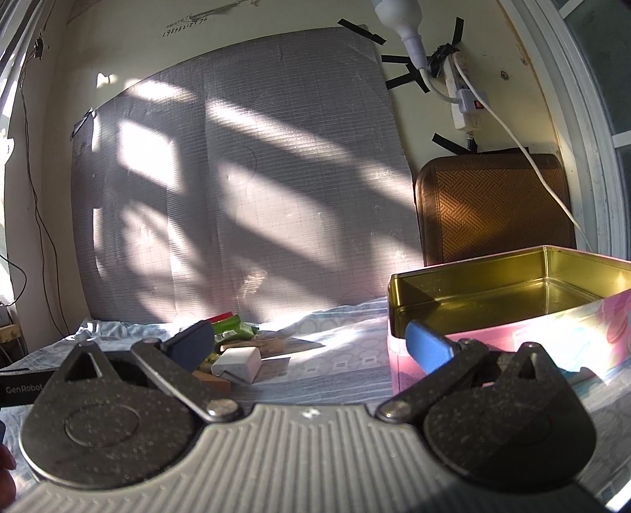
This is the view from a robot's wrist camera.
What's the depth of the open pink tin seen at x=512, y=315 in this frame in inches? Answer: 13.6
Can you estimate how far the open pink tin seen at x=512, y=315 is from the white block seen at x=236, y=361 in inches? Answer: 15.1
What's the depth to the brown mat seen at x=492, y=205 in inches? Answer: 17.7
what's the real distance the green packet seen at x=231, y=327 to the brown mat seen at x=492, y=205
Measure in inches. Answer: 18.7
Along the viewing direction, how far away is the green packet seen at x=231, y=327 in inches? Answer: 14.2
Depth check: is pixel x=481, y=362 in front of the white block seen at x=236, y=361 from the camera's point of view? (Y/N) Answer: Y
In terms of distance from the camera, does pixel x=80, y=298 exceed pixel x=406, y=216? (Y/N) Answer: Y
